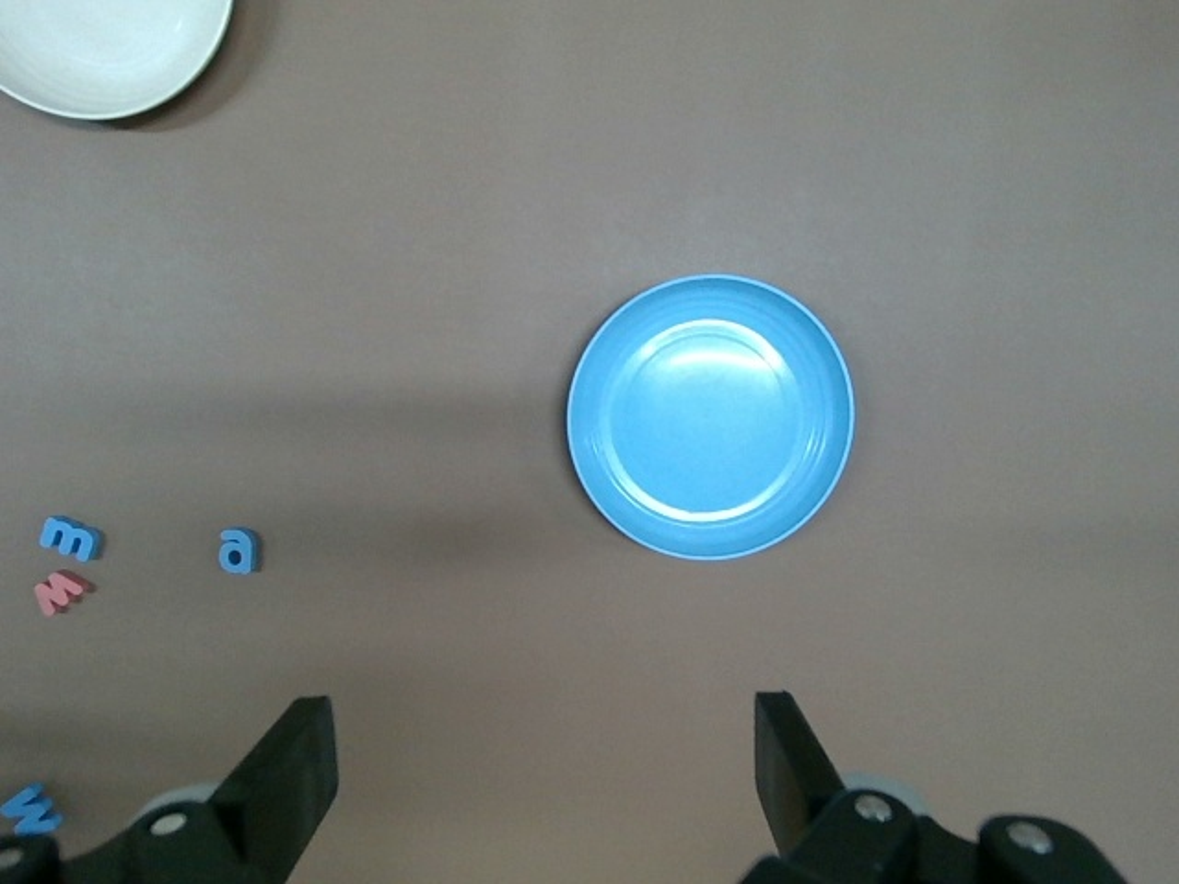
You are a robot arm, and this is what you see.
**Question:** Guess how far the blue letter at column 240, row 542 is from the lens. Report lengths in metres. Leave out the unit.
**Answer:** 0.515

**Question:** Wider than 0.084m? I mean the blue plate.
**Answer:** Yep

